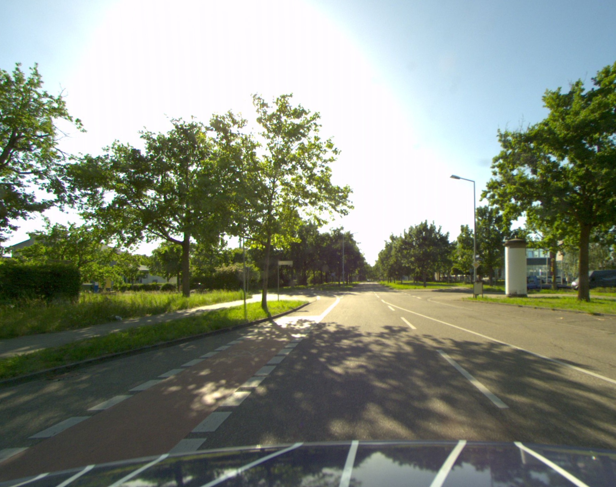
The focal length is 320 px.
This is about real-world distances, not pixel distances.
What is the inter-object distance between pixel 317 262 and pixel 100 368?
49.9 metres

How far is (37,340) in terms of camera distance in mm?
10178

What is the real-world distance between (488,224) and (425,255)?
32.3 feet

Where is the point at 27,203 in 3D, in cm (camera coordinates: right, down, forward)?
(-1037, -134, 1410)

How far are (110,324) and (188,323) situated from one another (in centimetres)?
300

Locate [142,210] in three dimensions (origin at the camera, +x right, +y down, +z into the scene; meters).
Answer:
(-9.79, -1.83, 21.59)

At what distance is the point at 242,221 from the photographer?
15100 millimetres

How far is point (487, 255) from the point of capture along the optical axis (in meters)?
43.7

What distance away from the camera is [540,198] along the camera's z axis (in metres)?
13.8

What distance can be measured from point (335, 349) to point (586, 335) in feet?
24.8

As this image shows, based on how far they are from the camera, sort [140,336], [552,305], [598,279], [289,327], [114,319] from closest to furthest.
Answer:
[140,336]
[289,327]
[114,319]
[552,305]
[598,279]

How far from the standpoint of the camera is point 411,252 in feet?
150

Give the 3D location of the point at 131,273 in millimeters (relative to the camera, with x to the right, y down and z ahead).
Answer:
(-27267, 5193, 55179)

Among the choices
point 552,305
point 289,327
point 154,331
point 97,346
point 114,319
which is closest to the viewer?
point 97,346

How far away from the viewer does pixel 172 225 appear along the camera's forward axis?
80.5 ft

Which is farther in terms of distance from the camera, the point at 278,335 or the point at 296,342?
the point at 278,335

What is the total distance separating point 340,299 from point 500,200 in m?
15.1

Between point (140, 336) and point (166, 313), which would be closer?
point (140, 336)

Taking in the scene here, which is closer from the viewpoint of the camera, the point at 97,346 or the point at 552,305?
the point at 97,346

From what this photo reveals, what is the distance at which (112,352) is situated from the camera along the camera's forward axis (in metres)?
7.79

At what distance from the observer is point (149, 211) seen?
19955mm

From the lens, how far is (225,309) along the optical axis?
18.2 m

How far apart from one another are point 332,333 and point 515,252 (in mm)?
17331
